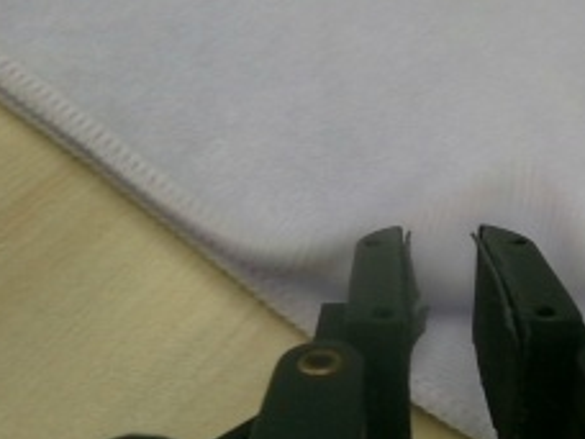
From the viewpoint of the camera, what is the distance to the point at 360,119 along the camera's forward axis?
0.472 ft

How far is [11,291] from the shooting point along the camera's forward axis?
13.0 cm

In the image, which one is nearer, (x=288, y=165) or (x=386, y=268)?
(x=386, y=268)

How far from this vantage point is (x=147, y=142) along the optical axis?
0.419 ft

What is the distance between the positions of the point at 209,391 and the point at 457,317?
0.056 m

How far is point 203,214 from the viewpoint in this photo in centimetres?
11.6

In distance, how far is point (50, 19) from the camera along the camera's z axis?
14.5 centimetres

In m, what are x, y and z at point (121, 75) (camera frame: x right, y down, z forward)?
(-0.039, -0.033, 0.140)

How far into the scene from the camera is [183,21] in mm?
152

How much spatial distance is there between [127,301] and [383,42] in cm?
10.0

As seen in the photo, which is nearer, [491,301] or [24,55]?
[491,301]

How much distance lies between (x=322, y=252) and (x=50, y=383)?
0.061 metres

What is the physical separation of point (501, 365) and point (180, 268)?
0.260 ft

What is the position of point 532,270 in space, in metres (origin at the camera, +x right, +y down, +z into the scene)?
(0.037, 0.008, 0.082)

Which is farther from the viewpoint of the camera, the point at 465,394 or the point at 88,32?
the point at 88,32

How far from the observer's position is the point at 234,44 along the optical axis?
151mm

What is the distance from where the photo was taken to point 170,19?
152 mm

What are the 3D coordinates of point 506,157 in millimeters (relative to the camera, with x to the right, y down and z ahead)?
(59, -17, 147)

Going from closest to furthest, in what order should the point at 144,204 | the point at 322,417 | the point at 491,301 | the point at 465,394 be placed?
the point at 322,417, the point at 491,301, the point at 465,394, the point at 144,204

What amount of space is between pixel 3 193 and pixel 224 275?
6.0 centimetres

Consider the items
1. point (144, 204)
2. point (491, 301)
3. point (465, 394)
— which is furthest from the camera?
point (144, 204)

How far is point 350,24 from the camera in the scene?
0.539 feet

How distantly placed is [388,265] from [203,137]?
60 millimetres
